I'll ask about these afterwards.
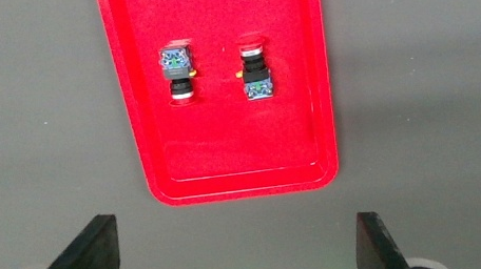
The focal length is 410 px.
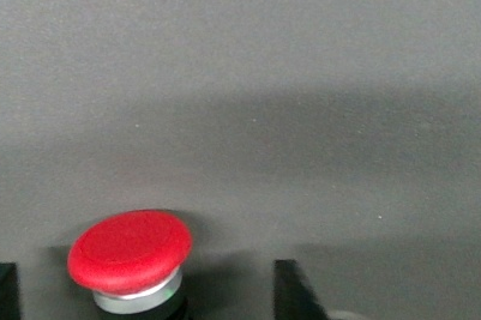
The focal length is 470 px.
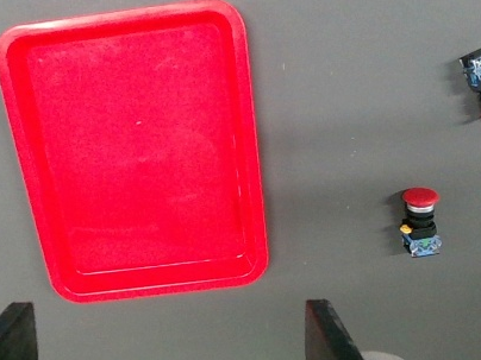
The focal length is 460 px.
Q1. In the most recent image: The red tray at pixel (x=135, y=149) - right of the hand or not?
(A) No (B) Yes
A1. (A) No

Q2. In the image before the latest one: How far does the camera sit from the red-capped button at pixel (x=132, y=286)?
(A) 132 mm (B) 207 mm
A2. (A) 132 mm

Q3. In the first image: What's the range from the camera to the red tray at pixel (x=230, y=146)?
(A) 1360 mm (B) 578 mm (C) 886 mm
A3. (B) 578 mm

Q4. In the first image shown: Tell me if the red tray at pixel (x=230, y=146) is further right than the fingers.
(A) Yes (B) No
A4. (B) No

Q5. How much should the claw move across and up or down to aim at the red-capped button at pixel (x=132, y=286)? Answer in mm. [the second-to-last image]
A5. Left 2 mm and up 17 mm.

